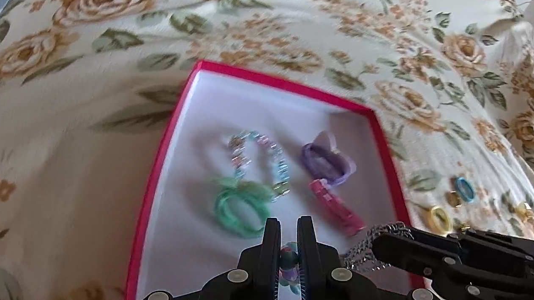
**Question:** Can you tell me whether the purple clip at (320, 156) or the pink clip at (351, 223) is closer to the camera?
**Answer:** pink clip

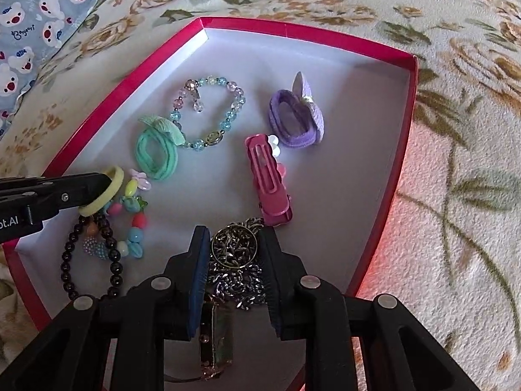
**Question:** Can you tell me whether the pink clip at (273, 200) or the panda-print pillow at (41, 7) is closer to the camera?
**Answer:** pink clip

